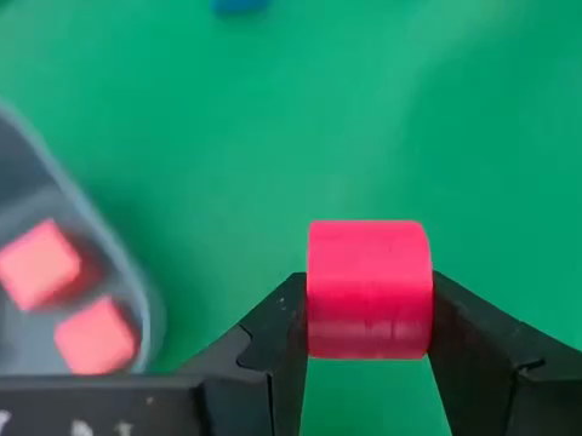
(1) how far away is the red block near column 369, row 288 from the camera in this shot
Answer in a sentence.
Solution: Its depth is about 8.5 centimeters.
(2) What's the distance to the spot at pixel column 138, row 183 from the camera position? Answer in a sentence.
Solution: The camera is 23.7 centimeters from the spot at pixel column 138, row 183.
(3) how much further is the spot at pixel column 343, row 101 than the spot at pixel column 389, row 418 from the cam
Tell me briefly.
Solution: 4.3 centimeters behind.
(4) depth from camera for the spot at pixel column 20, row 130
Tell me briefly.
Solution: 15.8 centimeters.
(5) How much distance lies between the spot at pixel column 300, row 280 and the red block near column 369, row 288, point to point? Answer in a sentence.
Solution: My estimate is 1.7 centimeters.
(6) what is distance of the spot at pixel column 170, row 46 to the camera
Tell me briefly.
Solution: Looks like 25.8 centimeters.
